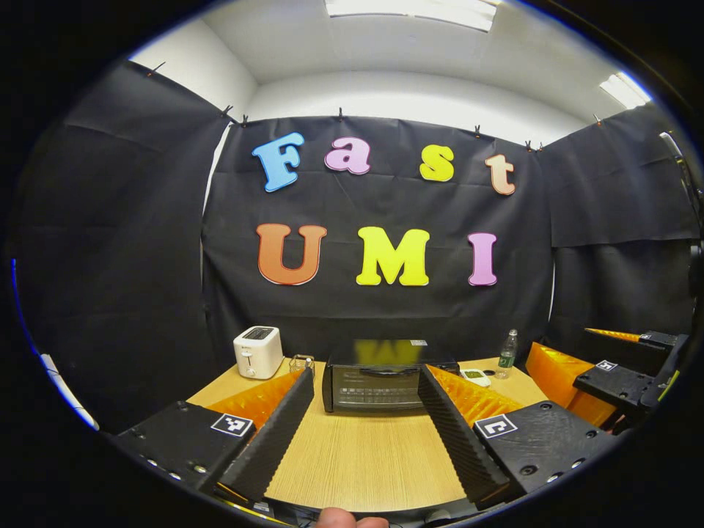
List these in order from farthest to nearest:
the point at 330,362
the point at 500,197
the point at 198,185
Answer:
1. the point at 500,197
2. the point at 198,185
3. the point at 330,362

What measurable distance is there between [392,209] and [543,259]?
2.859ft

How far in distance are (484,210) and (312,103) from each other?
125.0 centimetres

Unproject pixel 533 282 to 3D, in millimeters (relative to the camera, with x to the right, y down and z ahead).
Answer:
(935, 104, 947)

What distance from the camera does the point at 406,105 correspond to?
1.107m

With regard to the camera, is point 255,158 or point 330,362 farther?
point 255,158

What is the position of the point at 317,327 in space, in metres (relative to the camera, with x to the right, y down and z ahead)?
(-0.156, 0.313, 0.986)

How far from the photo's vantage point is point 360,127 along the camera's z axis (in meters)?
1.098

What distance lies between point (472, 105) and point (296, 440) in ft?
6.757

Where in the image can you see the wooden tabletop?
(363, 458)

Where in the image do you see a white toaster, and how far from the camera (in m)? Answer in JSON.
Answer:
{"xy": [258, 352], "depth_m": 0.653}

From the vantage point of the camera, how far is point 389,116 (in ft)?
3.622

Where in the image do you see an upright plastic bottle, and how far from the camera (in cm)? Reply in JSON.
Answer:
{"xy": [507, 353], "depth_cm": 61.1}

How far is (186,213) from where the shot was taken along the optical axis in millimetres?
811

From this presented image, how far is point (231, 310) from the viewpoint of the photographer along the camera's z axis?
0.979 meters

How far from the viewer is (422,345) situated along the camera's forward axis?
2.053 ft

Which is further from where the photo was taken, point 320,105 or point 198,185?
point 320,105

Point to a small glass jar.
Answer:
(302, 363)

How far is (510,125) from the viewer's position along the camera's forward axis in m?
1.068

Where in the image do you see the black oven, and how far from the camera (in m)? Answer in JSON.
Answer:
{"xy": [375, 375], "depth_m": 0.489}

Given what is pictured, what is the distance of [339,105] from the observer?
1.118 metres

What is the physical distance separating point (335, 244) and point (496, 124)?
1402 millimetres
